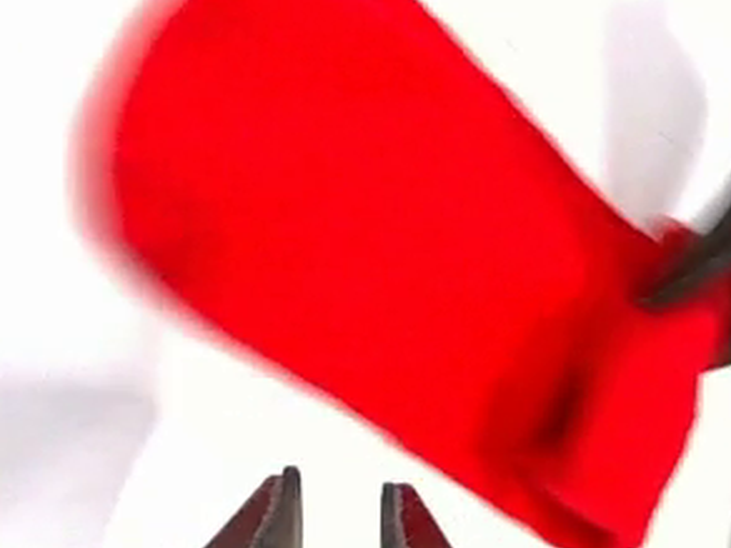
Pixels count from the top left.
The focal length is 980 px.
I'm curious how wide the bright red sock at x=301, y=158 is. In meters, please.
0.082 m

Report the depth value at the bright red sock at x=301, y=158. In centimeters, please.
20.6 cm

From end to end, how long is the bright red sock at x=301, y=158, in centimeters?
14.6 cm

